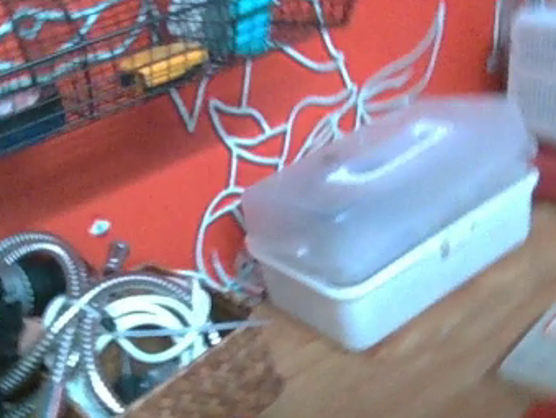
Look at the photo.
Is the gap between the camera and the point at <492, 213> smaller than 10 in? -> no
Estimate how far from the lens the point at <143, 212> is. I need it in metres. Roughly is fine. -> The point at <143, 212> appears at a camera distance of 0.62 m.
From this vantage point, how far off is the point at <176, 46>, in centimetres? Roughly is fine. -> The distance between the lens and the point at <176, 46> is 48 cm.
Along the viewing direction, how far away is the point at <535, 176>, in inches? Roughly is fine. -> The depth of the point at <535, 176> is 26 in.
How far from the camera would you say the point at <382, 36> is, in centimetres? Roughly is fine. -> The camera sees the point at <382, 36> at a depth of 74 cm.
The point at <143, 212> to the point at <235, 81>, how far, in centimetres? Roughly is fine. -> The real-world distance between the point at <143, 212> and the point at <235, 81> is approximately 16 cm.
